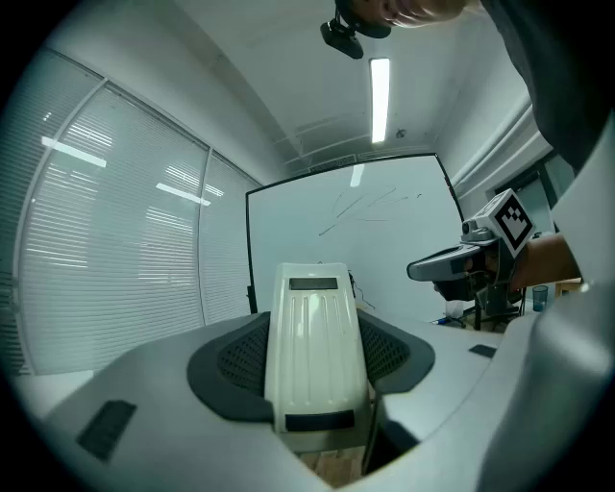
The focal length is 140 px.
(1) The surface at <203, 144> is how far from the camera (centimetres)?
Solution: Around 98.7 centimetres.
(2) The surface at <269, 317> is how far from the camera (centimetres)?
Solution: Around 7.7 centimetres.
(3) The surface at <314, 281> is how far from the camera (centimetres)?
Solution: Around 8.7 centimetres.
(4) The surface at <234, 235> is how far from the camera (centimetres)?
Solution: Around 133.0 centimetres.
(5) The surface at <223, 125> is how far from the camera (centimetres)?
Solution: Around 122.8 centimetres.
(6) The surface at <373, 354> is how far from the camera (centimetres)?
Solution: Around 6.3 centimetres.
